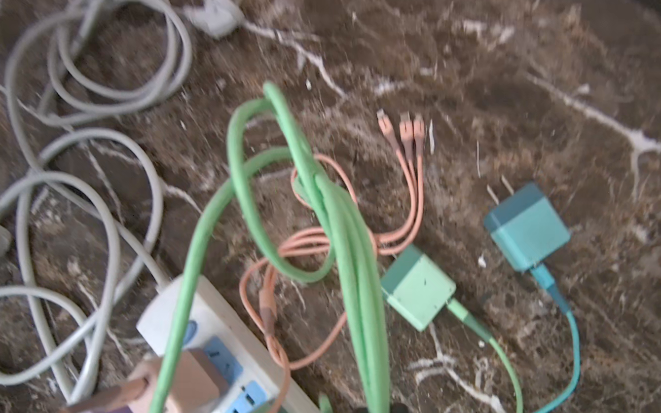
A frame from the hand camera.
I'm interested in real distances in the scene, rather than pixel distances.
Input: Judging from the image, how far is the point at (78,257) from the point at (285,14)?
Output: 278 mm
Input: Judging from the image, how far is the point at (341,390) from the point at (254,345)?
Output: 72 mm
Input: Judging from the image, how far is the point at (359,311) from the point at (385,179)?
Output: 201 mm
